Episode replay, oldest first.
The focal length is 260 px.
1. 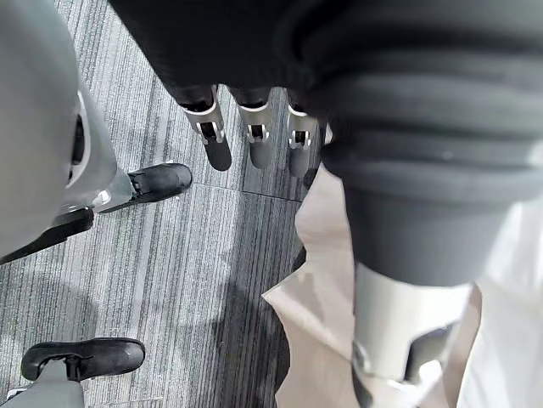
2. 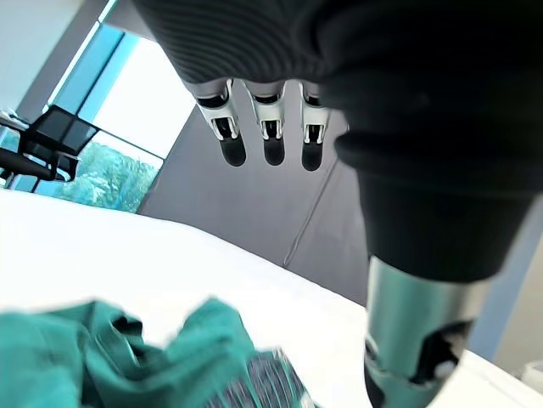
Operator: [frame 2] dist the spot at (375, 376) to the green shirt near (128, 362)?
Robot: 12.6 cm
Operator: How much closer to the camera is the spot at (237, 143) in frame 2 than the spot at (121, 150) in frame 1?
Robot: 35.9 cm
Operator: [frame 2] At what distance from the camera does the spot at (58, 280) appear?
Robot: 25.5 cm
